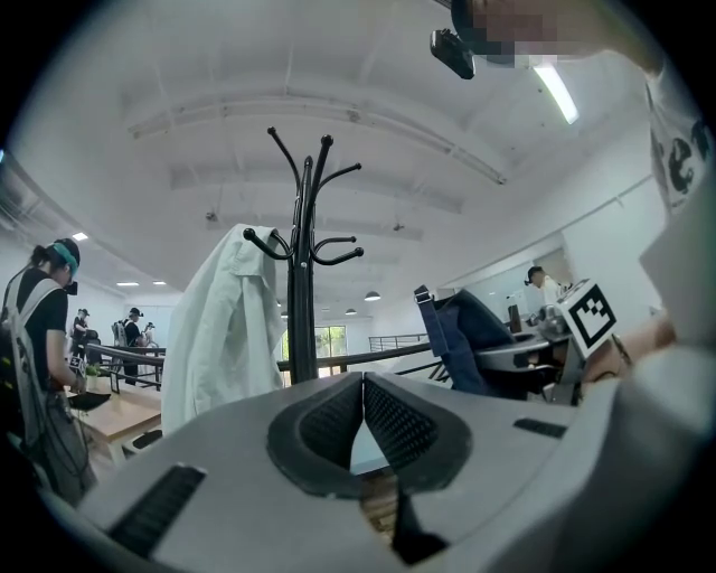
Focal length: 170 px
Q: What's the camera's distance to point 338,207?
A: 10.6 feet or so.
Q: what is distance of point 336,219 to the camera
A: 11.7 feet, roughly.
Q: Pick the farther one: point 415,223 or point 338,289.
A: The farther one is point 338,289.
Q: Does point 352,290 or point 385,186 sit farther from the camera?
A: Point 352,290 is further away.
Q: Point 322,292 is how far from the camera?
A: That's 18.9 feet.
